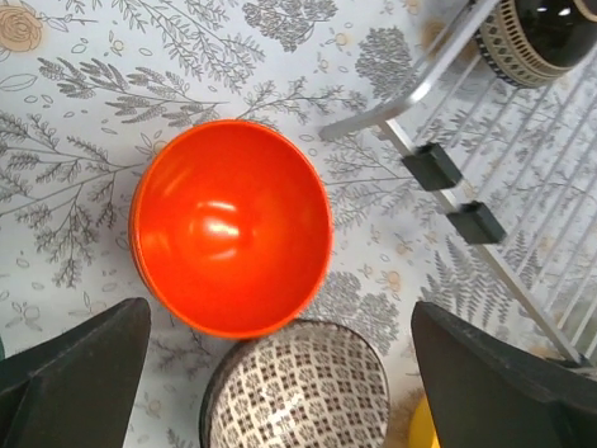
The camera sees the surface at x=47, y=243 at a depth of 11 in.
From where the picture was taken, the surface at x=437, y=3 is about 17 in away.
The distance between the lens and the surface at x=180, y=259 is 11 in.
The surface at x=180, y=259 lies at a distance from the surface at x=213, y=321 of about 2 in.
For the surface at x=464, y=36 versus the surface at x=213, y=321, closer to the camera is the surface at x=213, y=321.
